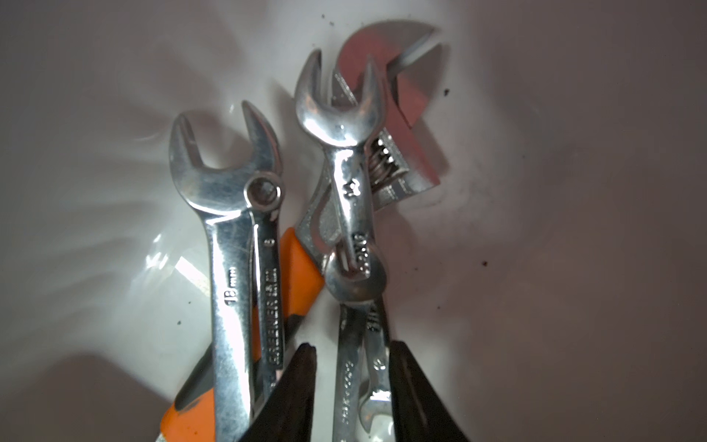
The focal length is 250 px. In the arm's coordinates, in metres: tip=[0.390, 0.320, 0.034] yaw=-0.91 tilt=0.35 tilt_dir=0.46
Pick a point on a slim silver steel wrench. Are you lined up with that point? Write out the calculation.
Slim silver steel wrench: pixel (351, 367)
Going straight down, the gripper lands at: (348, 343)
Gap right in the picture ≈ 0.001 m
Gap up in the picture ≈ -0.011 m
Picture right, in the arm's axes = (cos(yaw), sin(yaw)) = (cos(-0.91), sin(-0.91)) = (0.614, -0.790)
Picture up, in the arm's axes = (-sin(yaw), cos(yaw)) = (0.790, 0.614)
Move = gap right * picture right + gap up * picture up = 0.001 * (0.614, -0.790) + (-0.011) * (0.790, 0.614) = (-0.008, -0.008) m
New position = tip + move = (0.390, 0.320) + (-0.008, -0.008) = (0.382, 0.312) m
Distance to move = sqrt((-0.008)^2 + (-0.008)^2) = 0.011 m
Lined up (within 0.02 m)? 0.011 < 0.02, so yes
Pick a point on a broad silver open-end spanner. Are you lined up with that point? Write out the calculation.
Broad silver open-end spanner: pixel (229, 267)
Going straight down, the gripper lands at: (348, 343)
Gap right in the picture ≈ -0.044 m
Gap up in the picture ≈ 0.034 m
Picture right, in the arm's axes = (cos(yaw), sin(yaw)) = (cos(-0.91), sin(-0.91)) = (0.614, -0.790)
Picture up, in the arm's axes = (-sin(yaw), cos(yaw)) = (0.790, 0.614)
Move = gap right * picture right + gap up * picture up = -0.044 * (0.614, -0.790) + 0.034 * (0.790, 0.614) = (0.000, 0.056) m
New position = tip + move = (0.390, 0.320) + (0.000, 0.056) = (0.390, 0.376) m
Distance to move = sqrt(0.000^2 + 0.056^2) = 0.056 m
Lined up (within 0.02 m)? 0.056 >= 0.02, so no
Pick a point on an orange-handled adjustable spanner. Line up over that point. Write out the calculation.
Orange-handled adjustable spanner: pixel (406, 124)
Going straight down, the gripper lands at: (348, 343)
Gap right in the picture ≈ 0.020 m
Gap up in the picture ≈ 0.082 m
Picture right, in the arm's axes = (cos(yaw), sin(yaw)) = (cos(-0.91), sin(-0.91)) = (0.614, -0.790)
Picture up, in the arm's axes = (-sin(yaw), cos(yaw)) = (0.790, 0.614)
Move = gap right * picture right + gap up * picture up = 0.020 * (0.614, -0.790) + 0.082 * (0.790, 0.614) = (0.077, 0.035) m
New position = tip + move = (0.390, 0.320) + (0.077, 0.035) = (0.467, 0.355) m
Distance to move = sqrt(0.077^2 + 0.035^2) = 0.085 m
Already lined up (within 0.02 m)? 0.085 >= 0.02, so no
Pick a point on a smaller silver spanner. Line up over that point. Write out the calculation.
Smaller silver spanner: pixel (377, 387)
Going straight down, the gripper lands at: (348, 343)
Gap right in the picture ≈ 0.012 m
Gap up in the picture ≈ -0.020 m
Picture right, in the arm's axes = (cos(yaw), sin(yaw)) = (cos(-0.91), sin(-0.91)) = (0.614, -0.790)
Picture up, in the arm's axes = (-sin(yaw), cos(yaw)) = (0.790, 0.614)
Move = gap right * picture right + gap up * picture up = 0.012 * (0.614, -0.790) + (-0.020) * (0.790, 0.614) = (-0.008, -0.022) m
New position = tip + move = (0.390, 0.320) + (-0.008, -0.022) = (0.382, 0.298) m
Distance to move = sqrt((-0.008)^2 + (-0.022)^2) = 0.023 m
Already lined up (within 0.02 m)? 0.023 >= 0.02, so no
